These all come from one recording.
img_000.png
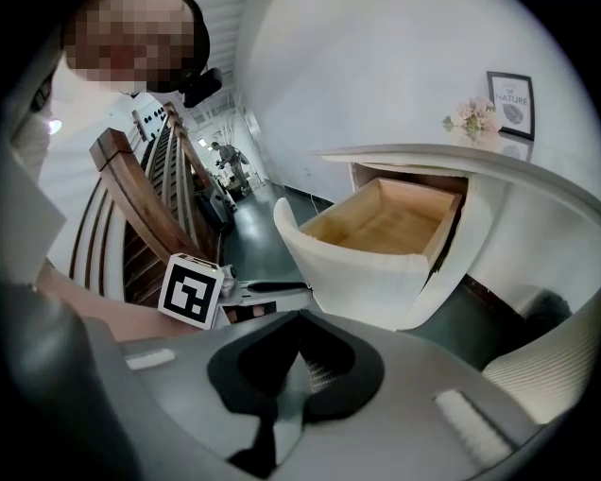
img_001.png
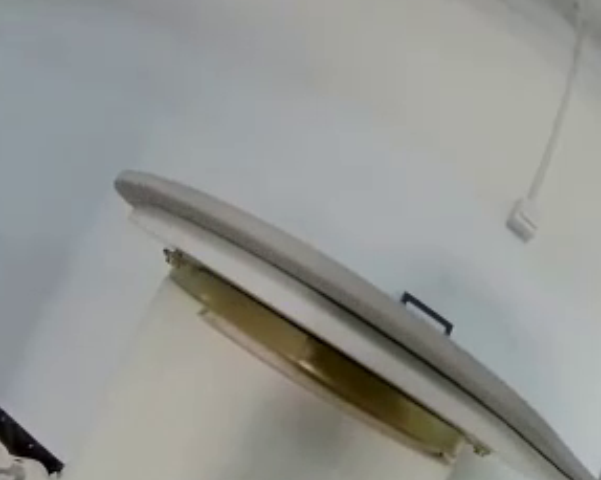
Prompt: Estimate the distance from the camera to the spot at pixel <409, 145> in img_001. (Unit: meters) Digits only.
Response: 0.88

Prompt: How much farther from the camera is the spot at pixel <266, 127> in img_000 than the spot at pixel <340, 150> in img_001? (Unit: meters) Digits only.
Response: 1.05

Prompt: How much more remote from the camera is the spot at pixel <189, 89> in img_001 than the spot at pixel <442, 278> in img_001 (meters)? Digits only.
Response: 0.13

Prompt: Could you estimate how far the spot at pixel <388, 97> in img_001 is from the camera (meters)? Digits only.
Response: 0.92

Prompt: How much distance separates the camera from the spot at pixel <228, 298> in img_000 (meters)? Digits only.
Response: 0.16

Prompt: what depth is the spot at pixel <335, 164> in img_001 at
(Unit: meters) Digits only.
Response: 0.85

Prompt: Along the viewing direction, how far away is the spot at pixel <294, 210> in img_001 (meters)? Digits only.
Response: 0.80

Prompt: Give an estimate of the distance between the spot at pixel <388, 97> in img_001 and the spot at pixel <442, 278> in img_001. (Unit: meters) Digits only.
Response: 0.54

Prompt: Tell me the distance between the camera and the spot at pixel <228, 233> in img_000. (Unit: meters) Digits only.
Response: 2.08

